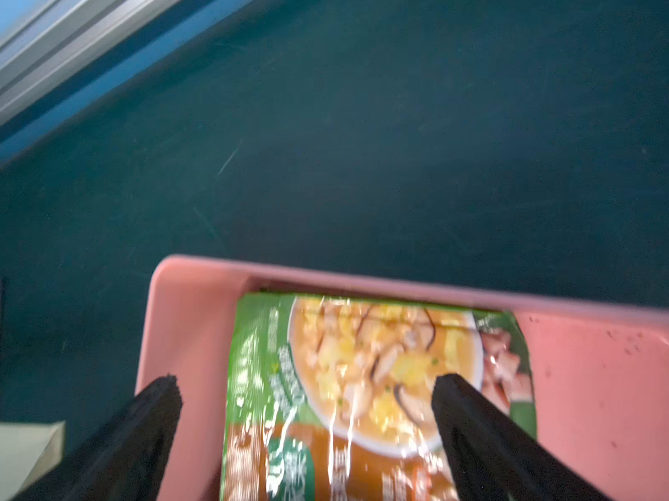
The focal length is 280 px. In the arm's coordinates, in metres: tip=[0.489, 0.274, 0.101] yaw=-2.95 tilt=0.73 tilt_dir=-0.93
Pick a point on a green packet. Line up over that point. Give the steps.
Green packet: at (338, 363)
Going straight down, the gripper lands at: (349, 368)
Error right in the image ≈ -0.006 m
Error up in the image ≈ 0.002 m
Image right, in the arm's axes = (cos(yaw), sin(yaw)) = (cos(-2.95), sin(-2.95)) = (-0.982, -0.190)
Image up, in the arm's axes = (-sin(yaw), cos(yaw)) = (0.190, -0.982)
Move = error right * image right + error up * image up = -0.006 * (-0.982, -0.190) + 0.002 * (0.190, -0.982) = (0.006, -0.001) m
New position = tip + move = (0.489, 0.274) + (0.006, -0.001) = (0.495, 0.273) m
Length of the move = sqrt(0.006^2 + (-0.001)^2) = 0.006 m
Lined up to begin with (within 0.02 m)? 0.006 < 0.02, so yes
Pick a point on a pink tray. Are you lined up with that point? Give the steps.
Pink tray: at (615, 358)
Going straight down, the gripper lands at: (349, 368)
Error right in the image ≈ 0.119 m
Error up in the image ≈ 0.008 m
Image right, in the arm's axes = (cos(yaw), sin(yaw)) = (cos(-2.95), sin(-2.95)) = (-0.982, -0.190)
Image up, in the arm's axes = (-sin(yaw), cos(yaw)) = (0.190, -0.982)
Move = error right * image right + error up * image up = 0.119 * (-0.982, -0.190) + 0.008 * (0.190, -0.982) = (-0.115, -0.030) m
New position = tip + move = (0.489, 0.274) + (-0.115, -0.030) = (0.374, 0.244) m
Length of the move = sqrt((-0.115)^2 + (-0.030)^2) = 0.119 m
Lined up (within 0.02 m)? 0.119 >= 0.02, so no
